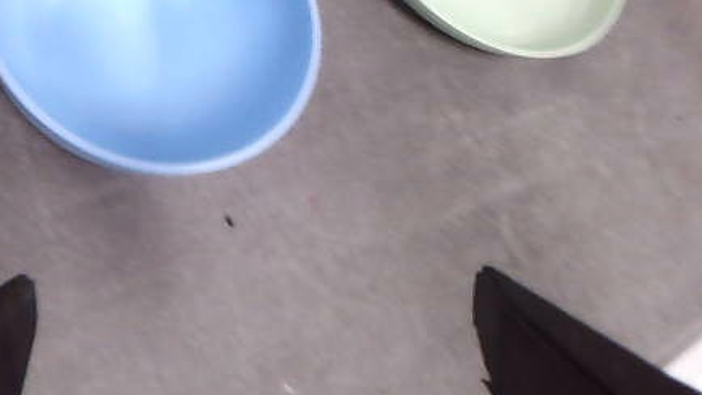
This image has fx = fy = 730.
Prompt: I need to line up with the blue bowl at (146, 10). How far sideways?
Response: 5.1 centimeters left

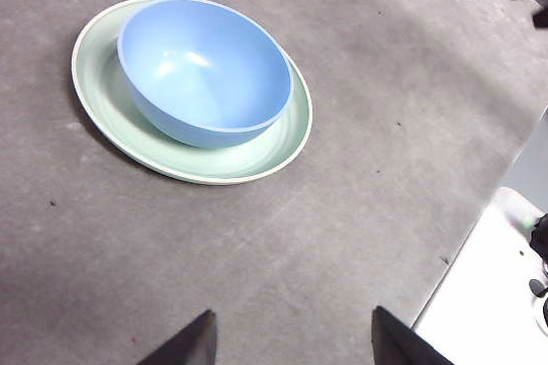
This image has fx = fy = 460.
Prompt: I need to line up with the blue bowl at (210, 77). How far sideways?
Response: 8.0 centimeters left

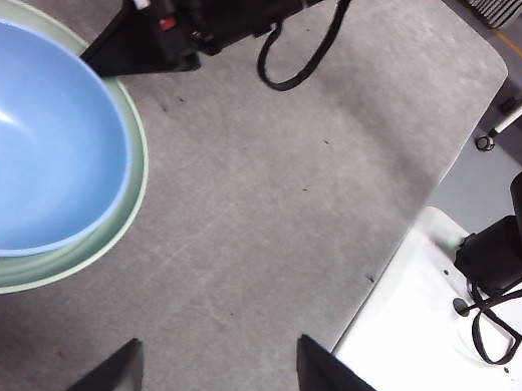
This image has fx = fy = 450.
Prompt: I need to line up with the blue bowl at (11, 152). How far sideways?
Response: 13.8 centimeters left

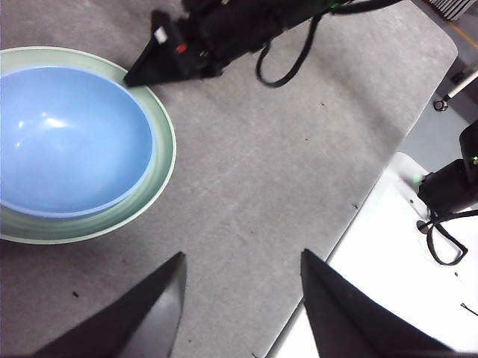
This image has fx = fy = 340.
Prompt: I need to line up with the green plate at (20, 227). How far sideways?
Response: 16.5 centimeters left

